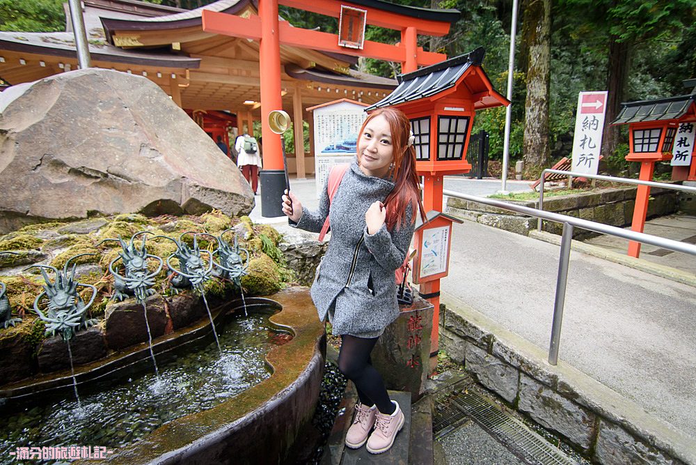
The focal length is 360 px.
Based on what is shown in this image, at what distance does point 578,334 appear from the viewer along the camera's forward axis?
2.93 metres

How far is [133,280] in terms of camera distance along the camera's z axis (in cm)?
224

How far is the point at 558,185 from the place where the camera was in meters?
9.13

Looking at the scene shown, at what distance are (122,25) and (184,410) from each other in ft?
28.2

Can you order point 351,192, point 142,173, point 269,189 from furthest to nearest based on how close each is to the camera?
point 269,189 → point 142,173 → point 351,192

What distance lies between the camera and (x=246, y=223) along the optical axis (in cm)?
378

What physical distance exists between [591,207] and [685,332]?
5438mm

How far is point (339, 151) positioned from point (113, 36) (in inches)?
257

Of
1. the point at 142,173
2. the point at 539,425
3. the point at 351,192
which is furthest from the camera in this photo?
the point at 142,173

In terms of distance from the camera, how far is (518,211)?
9.32 ft

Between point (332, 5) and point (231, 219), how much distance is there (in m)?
5.51

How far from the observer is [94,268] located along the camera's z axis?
8.25ft

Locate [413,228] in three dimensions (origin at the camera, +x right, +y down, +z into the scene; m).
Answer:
(0.30, -0.02, 1.68)

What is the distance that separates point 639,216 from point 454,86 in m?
4.71

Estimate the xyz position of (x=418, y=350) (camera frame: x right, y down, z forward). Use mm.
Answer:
(457, 761, 2334)

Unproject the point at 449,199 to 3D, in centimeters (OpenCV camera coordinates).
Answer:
(214, -71, 763)

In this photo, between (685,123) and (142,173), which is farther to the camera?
(685,123)

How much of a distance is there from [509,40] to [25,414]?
1679cm

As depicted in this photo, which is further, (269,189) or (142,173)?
(269,189)

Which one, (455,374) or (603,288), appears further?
(603,288)

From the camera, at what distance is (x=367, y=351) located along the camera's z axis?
1.73 m

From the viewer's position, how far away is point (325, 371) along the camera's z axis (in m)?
2.70

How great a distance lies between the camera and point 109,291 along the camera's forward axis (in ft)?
7.57
